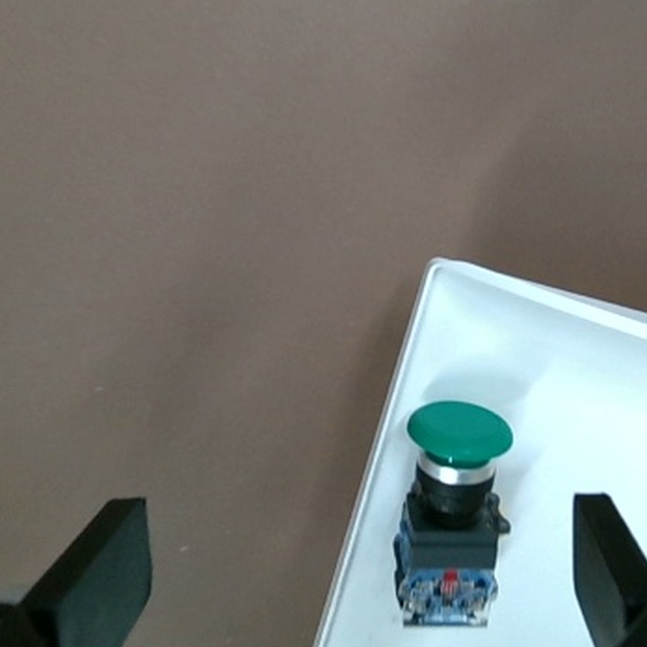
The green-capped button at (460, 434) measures 0.037m across.
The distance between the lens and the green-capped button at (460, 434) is 0.256m.
